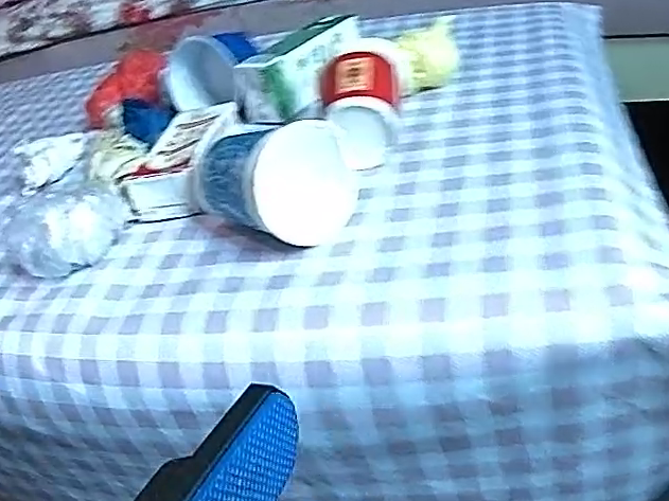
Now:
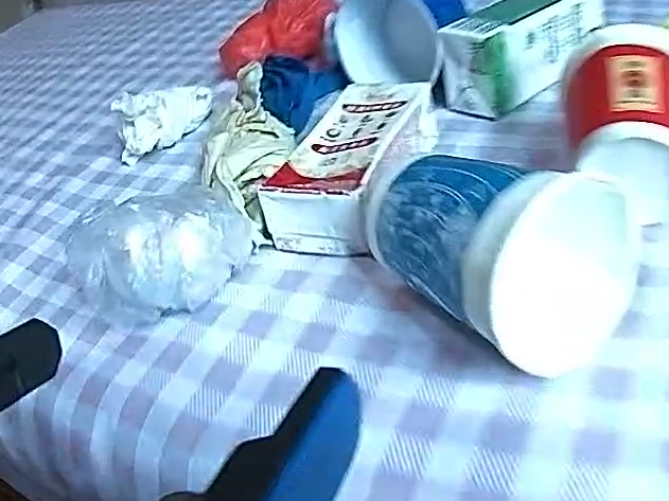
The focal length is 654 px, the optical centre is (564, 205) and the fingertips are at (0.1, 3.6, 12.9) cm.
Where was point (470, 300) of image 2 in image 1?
[247, 199]
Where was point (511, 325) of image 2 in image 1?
[272, 210]
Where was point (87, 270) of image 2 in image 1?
[22, 245]
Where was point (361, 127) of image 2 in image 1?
[188, 136]
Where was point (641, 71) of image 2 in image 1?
[359, 67]
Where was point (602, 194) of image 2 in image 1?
[323, 135]
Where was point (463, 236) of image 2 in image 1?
[241, 165]
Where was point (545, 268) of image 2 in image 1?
[289, 175]
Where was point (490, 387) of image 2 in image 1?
[273, 262]
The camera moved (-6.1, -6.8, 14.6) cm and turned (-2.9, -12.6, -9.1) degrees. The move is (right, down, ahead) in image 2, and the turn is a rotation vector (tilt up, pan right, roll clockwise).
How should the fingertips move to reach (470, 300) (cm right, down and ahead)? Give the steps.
In image 1: (247, 199)
Lens distortion: large, but it mostly cancels out here
With the camera's turn undone = (247, 199) rotated by (2.9, 12.6, 9.1) degrees = (416, 132)
Parallax in y = 132 - 300 = -168 px
Pixels from centre = 132 - 205 = -73 px
Depth = (focal length * move down - pixels from centre * move ahead) / parallax = (654 * (-6.8) - (-73) * 14.6) / (-168) = (-4447.2 - (-1065.8)) / (-168) = -3381.4 / (-168) = 20.1 cm
Right of the camera = (x - centre x) * depth / focal length = (470 - 564) * 20.1 / 654 = -2.9 cm
Down from the camera = (y - centre y) * depth / focal length = (300 - 205) * 20.1 / 654 = 2.9 cm
From the fingertips = (right, down, depth) - fingertips = (-2.9, 2.9, 20.1) - (0.1, 3.6, 12.9) = (-3.0, -0.7, 7.2) cm
Would the fingertips close on that exact spot? no
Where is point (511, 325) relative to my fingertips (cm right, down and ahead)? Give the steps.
In image 1: (272, 210)
Lens distortion: large, but it mostly cancels out here
With the camera's turn undone = (272, 210) rotated by (2.9, 12.6, 9.1) degrees = (436, 145)
Parallax in y = 145 - 325 = -180 px
Pixels from centre = 145 - 205 = -60 px
Depth = (focal length * move down - pixels from centre * move ahead) / parallax = (654 * (-6.8) - (-60) * 14.6) / (-180) = (-4447.2 - (-876)) / (-180) = -3571.2 / (-180) = 19.8 cm
Right of the camera = (x - centre x) * depth / focal length = (511 - 564) * 19.8 / 654 = -1.6 cm
Down from the camera = (y - centre y) * depth / focal length = (325 - 205) * 19.8 / 654 = 3.6 cm
From the fingertips = (right, down, depth) - fingertips = (-1.6, 3.6, 19.8) - (0.1, 3.6, 12.9) = (-1.7, 0.0, 6.9) cm
Would the fingertips close on that exact spot? no
